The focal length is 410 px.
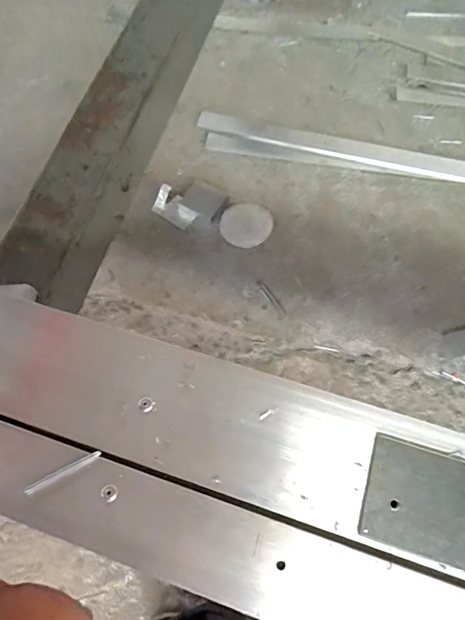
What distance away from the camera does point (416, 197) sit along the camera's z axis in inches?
38.28

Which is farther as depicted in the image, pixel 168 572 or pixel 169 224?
pixel 169 224

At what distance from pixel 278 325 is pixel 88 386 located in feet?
2.031

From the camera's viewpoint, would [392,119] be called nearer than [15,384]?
No

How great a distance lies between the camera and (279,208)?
99.8 centimetres

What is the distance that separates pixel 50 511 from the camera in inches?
10.19

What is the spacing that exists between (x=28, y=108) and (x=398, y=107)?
1050 millimetres

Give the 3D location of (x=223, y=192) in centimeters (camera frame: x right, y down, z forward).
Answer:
(-2.1, -28.4, 99.0)

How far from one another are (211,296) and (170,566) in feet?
2.237

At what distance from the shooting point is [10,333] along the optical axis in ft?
0.994

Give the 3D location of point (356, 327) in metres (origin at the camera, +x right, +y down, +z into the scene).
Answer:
(0.263, 0.038, 0.871)

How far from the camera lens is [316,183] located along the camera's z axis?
3.267 feet

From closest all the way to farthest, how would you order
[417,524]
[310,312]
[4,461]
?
[417,524]
[4,461]
[310,312]

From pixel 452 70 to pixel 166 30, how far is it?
93.2cm

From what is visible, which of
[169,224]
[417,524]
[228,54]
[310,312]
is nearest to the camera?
[417,524]

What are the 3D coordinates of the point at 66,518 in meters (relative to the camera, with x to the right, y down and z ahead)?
(-0.104, 0.131, 0.257)

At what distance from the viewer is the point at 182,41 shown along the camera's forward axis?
0.575 m

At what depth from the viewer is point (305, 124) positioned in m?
1.057

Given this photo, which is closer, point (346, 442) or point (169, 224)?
point (346, 442)

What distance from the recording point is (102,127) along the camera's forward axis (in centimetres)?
52.9

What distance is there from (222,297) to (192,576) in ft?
2.242

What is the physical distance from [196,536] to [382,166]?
0.969m

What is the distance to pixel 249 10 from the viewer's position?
4.175 feet
